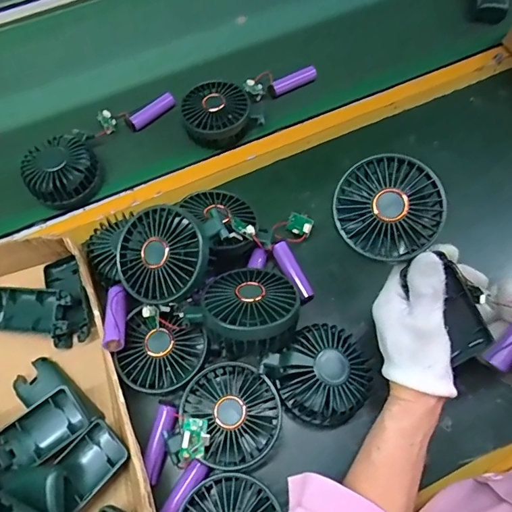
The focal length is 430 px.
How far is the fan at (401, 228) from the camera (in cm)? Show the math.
Edges: (347, 170), (493, 340)
Physical span ~ 18.4 cm
Span in pixels = sqrt((493 - 347)**2 + (340 - 170)**2) = 224 px
Depth = focal length * physical span / span in pixels = 430 * 18.4 / 224 = 35.3 cm
